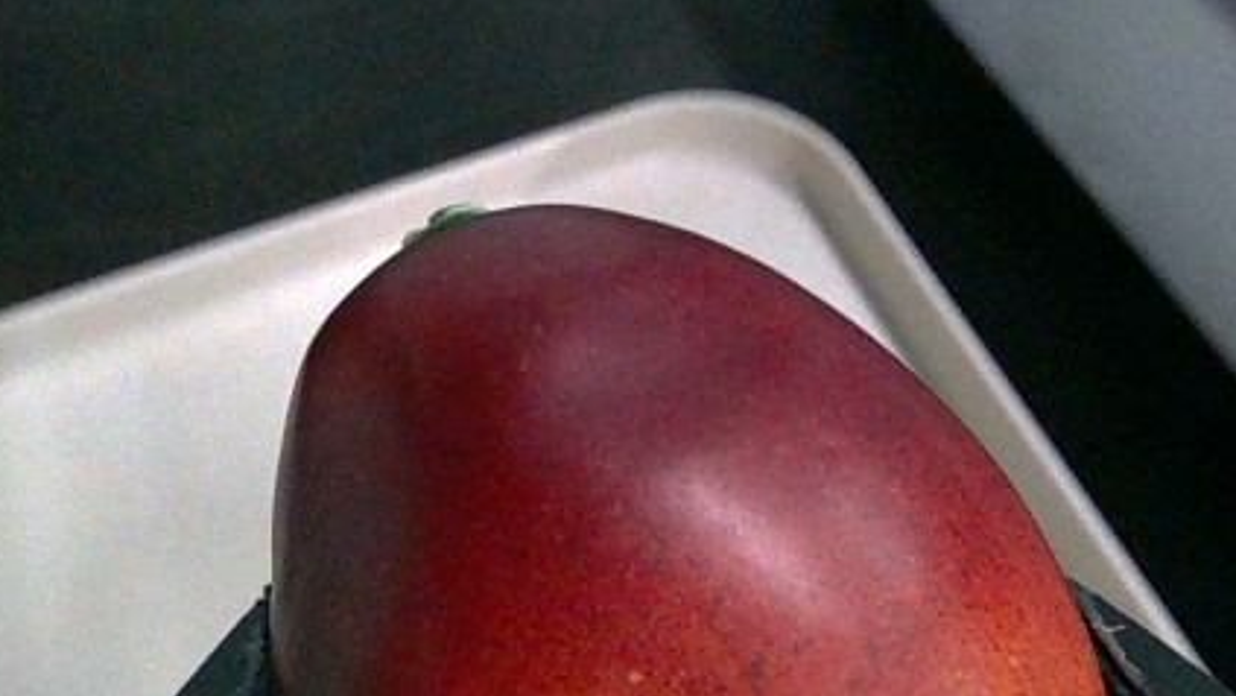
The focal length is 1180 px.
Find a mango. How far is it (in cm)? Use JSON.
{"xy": [685, 621], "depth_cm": 6.9}
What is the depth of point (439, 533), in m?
0.076
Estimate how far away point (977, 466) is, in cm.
8.4
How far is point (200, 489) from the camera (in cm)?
21.3
